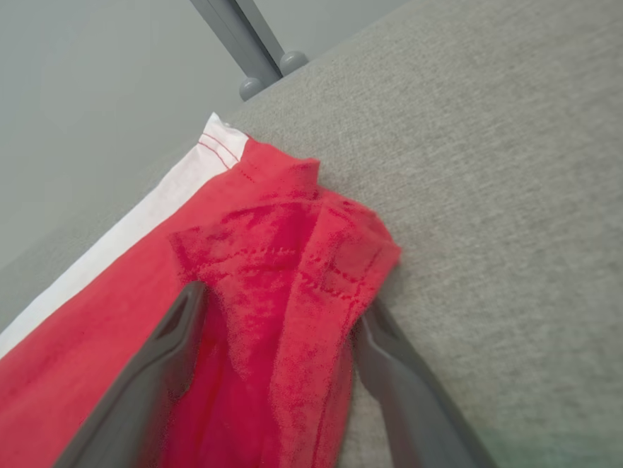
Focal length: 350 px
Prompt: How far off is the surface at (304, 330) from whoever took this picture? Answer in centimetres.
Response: I'd estimate 8.3 cm.

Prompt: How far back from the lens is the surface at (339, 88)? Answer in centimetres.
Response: 16.2 cm from the camera.

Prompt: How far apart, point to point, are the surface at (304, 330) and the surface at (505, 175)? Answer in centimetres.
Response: Around 6.4 cm, point to point.

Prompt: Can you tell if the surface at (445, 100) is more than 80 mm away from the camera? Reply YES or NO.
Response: YES.

